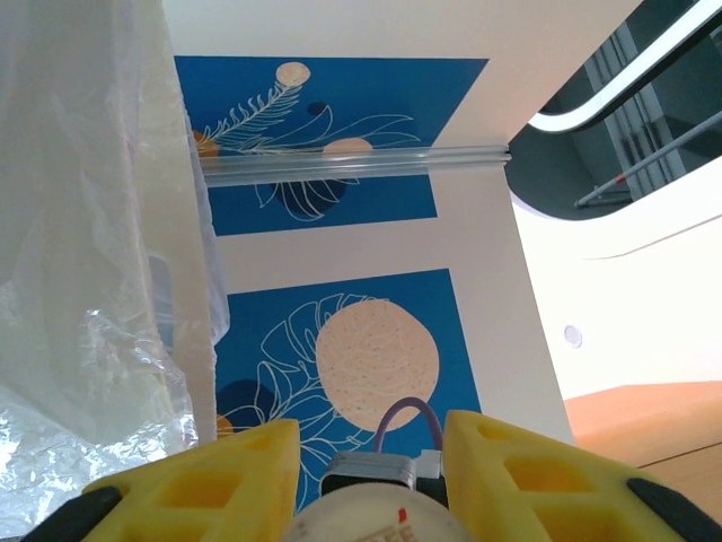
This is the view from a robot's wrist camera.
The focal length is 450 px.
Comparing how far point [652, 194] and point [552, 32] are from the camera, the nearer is point [552, 32].
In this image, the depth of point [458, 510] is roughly 82 millimeters.
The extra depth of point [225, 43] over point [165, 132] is 237 millimeters.
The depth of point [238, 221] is 828 millimeters.
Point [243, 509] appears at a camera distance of 61 millimeters.
